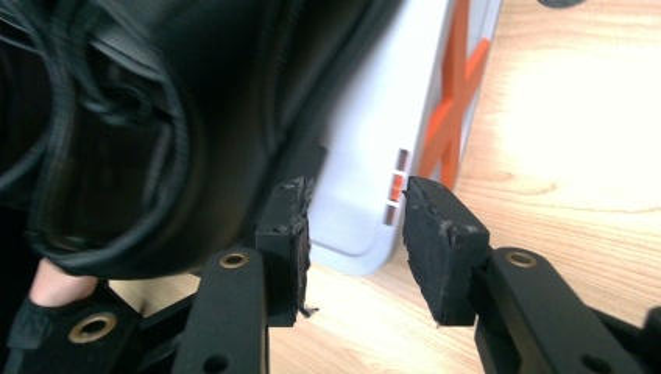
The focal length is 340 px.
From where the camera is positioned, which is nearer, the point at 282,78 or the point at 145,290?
the point at 282,78

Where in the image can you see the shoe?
[194, 117]

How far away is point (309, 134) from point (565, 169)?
226 millimetres

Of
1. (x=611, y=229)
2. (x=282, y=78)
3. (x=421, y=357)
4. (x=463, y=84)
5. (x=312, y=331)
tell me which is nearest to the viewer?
(x=282, y=78)

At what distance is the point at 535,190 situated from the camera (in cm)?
28.0

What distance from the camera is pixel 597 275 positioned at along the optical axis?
261mm

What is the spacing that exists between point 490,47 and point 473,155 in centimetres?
9.3

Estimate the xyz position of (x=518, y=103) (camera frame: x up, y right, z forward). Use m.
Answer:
(0.070, 0.159, 0.285)

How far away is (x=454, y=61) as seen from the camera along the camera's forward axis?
19.0cm

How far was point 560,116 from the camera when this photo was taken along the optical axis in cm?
27.0

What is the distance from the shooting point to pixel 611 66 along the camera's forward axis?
25.1cm

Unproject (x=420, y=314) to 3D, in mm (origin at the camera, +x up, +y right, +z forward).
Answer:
(-124, 88, 330)

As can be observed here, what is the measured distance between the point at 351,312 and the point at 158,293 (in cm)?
33.4

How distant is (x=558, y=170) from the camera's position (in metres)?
0.271

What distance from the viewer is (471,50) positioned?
25.9cm

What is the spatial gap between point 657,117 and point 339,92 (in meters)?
0.237

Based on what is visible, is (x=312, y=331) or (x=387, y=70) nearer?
(x=387, y=70)

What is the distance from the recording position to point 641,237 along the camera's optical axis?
0.807 ft
